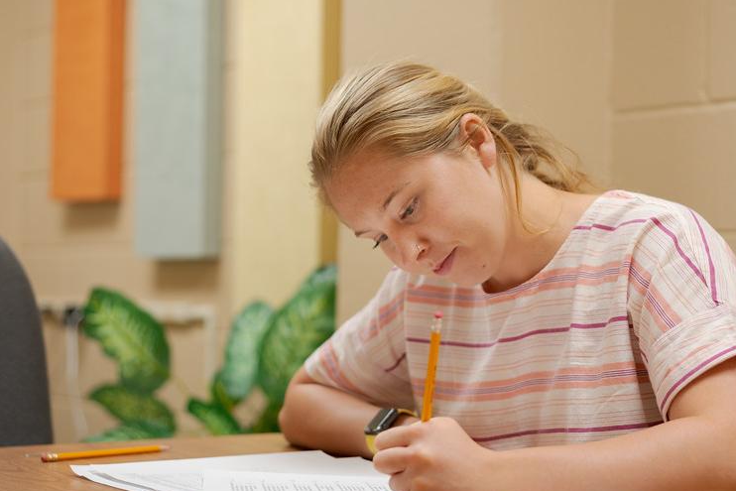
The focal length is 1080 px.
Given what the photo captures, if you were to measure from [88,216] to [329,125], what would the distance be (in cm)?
259

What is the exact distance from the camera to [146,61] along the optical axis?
3.41 metres

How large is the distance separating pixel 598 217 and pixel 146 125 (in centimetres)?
222

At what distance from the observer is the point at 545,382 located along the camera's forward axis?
144 centimetres

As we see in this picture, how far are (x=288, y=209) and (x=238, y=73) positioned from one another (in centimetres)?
48

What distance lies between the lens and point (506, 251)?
149 centimetres

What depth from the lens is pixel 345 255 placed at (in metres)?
2.54

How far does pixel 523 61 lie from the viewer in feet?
7.29

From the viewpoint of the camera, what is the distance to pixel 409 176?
1359 millimetres

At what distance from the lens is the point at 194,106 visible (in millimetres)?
3287

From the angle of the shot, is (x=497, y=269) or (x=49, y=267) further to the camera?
(x=49, y=267)

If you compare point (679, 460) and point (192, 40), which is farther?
point (192, 40)

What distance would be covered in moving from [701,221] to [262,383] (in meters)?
1.56

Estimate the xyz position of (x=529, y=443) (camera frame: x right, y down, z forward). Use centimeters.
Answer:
(22, 27, 147)

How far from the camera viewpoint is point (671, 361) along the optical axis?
1158 mm

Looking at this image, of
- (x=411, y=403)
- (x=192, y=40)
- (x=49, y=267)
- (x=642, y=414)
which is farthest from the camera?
(x=49, y=267)

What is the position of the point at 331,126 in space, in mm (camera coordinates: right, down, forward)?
(-46, -153, 1395)

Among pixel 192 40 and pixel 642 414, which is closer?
pixel 642 414

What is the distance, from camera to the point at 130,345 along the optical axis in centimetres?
290

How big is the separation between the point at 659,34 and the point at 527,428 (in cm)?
111

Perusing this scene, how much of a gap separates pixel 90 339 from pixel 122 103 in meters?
0.82

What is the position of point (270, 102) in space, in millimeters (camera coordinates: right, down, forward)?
(-268, -393, 2996)

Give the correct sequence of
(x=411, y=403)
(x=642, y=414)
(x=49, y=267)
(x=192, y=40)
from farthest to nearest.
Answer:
(x=49, y=267) → (x=192, y=40) → (x=411, y=403) → (x=642, y=414)
